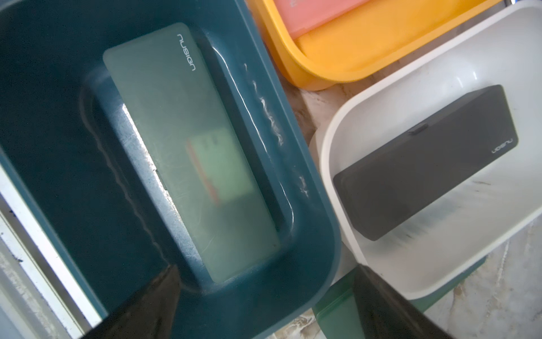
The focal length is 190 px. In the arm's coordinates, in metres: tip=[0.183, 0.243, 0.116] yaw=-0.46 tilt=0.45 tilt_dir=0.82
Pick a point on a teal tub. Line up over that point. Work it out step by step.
Teal tub: at (293, 293)
Spot straight below the gripper: (256, 226)
Offset right in the image: about 0.028 m
Offset up in the image: about -0.045 m
Image right, in the arm's axes = (cos(yaw), sin(yaw)) = (cos(-0.46), sin(-0.46)) = (0.896, -0.444)
Image up, in the arm's axes = (-sin(yaw), cos(yaw)) = (0.444, 0.896)
Move = offset right * image right + offset up * image up = 0.028 * (0.896, -0.444) + (-0.045) * (0.444, 0.896) = (0.005, -0.053) m
New position = tip + move = (0.183, 0.243) + (0.005, -0.053) = (0.188, 0.190) m
Length of the move = sqrt(0.005^2 + (-0.053)^2) = 0.053 m
Already lined up (within 0.02 m)? 0.053 >= 0.02, so no
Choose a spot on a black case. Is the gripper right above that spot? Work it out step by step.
Black case: at (425, 161)
Spot straight below the gripper: (256, 226)
Offset right in the image: about 0.169 m
Offset up in the image: about 0.056 m
Image right, in the arm's axes = (cos(yaw), sin(yaw)) = (cos(-0.46), sin(-0.46)) = (0.896, -0.444)
Image up, in the arm's axes = (-sin(yaw), cos(yaw)) = (0.444, 0.896)
Move = offset right * image right + offset up * image up = 0.169 * (0.896, -0.444) + 0.056 * (0.444, 0.896) = (0.176, -0.025) m
New position = tip + move = (0.183, 0.243) + (0.176, -0.025) = (0.359, 0.218) m
Length of the move = sqrt(0.176^2 + (-0.025)^2) = 0.178 m
Lined up (within 0.02 m)? 0.178 >= 0.02, so no
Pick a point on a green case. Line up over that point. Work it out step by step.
Green case: at (190, 146)
Spot straight below the gripper: (256, 226)
Offset right in the image: about -0.056 m
Offset up in the image: about 0.065 m
Image right, in the arm's axes = (cos(yaw), sin(yaw)) = (cos(-0.46), sin(-0.46)) = (0.896, -0.444)
Image up, in the arm's axes = (-sin(yaw), cos(yaw)) = (0.444, 0.896)
Move = offset right * image right + offset up * image up = -0.056 * (0.896, -0.444) + 0.065 * (0.444, 0.896) = (-0.021, 0.083) m
New position = tip + move = (0.183, 0.243) + (-0.021, 0.083) = (0.162, 0.326) m
Length of the move = sqrt((-0.021)^2 + 0.083^2) = 0.086 m
Already lined up (within 0.02 m)? 0.086 >= 0.02, so no
